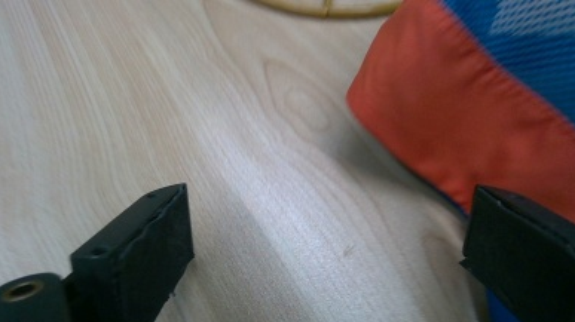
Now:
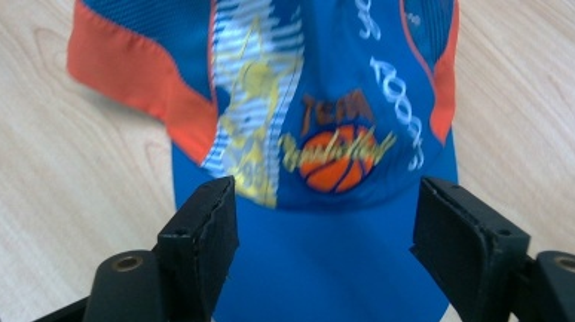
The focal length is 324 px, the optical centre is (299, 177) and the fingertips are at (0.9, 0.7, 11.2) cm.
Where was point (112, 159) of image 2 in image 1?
[371, 252]
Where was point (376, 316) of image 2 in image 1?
out of view
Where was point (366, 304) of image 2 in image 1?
out of view
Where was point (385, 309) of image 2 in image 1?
out of view
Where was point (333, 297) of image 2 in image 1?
out of view
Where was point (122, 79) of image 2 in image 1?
[433, 129]
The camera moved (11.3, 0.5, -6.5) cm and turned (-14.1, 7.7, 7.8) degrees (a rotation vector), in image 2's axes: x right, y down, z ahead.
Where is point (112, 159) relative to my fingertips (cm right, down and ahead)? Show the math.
Match in image 1: (371, 252)
Lens distortion: small
Without the rotation = (371, 252) rotated by (14.1, -7.7, -7.8) degrees = (329, 163)
Shift in x = 329 - 112 = 217 px
Pixels from centre = 329 - 299 = 30 px
Depth = (focal length · move right - pixels from centre · move ahead) / shift = (324 · 11.3 - 30 · (-6.5)) / 217 = (3661.2 - (-195)) / 217 = 3856.2 / 217 = 17.8 cm
Right of the camera = (x - centre x) · depth / focal length = (112 - 299) · 17.8 / 324 = -10.3 cm
Down from the camera = (y - centre y) · depth / focal length = (159 - 177) · 17.8 / 324 = -1.0 cm
From the fingertips = (right, down, depth) - fingertips = (-10.3, -1.0, 17.8) - (0.9, 0.7, 11.2) = (-11.2, -1.7, 6.6) cm
Between the fingers? no
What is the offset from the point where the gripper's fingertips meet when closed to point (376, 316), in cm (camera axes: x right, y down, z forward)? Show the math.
Match in image 1: out of view, so can't triangulate
Depth ≈ 16.6 cm
Right of the camera = (x - centre x) · depth / focal length = (376 - 299) · 16.6 / 324 = 3.9 cm
Down from the camera = (y - centre y) · depth / focal length = (316 - 177) · 16.6 / 324 = 7.1 cm
From the fingertips = (right, down, depth) - fingertips = (3.9, 7.1, 16.6) - (0.9, 0.7, 11.2) = (3.0, 6.4, 5.4) cm
Between the fingers? no
